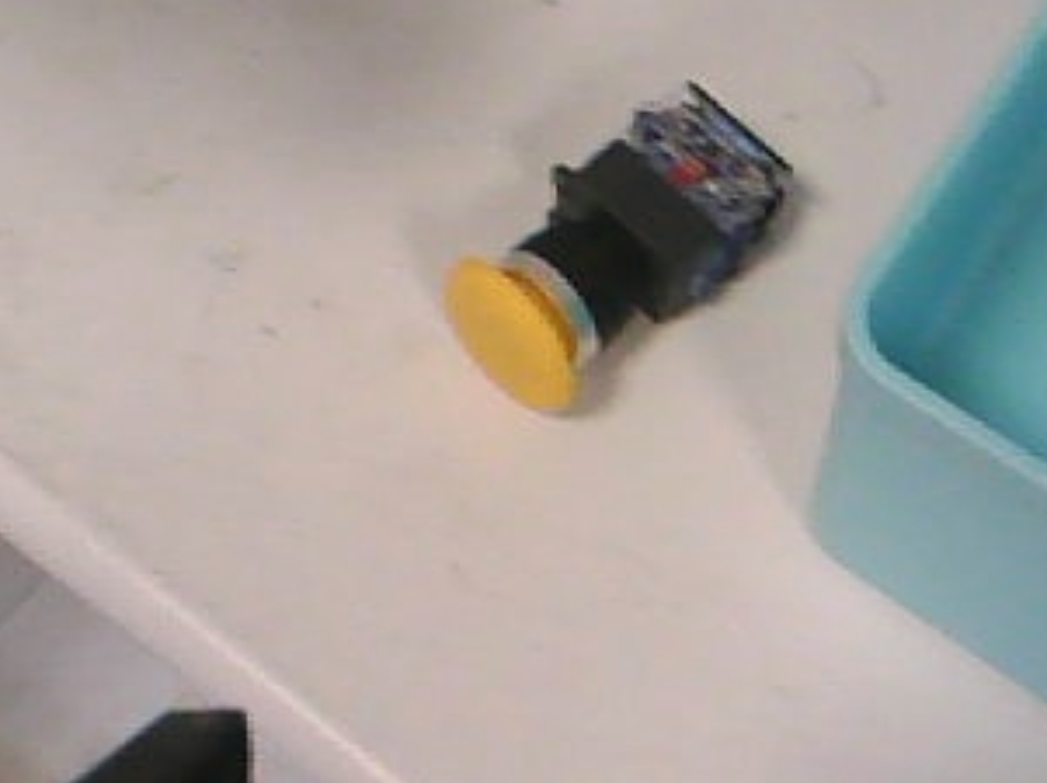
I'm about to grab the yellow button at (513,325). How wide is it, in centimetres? 3.8 cm
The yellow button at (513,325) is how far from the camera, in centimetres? 37.0 cm
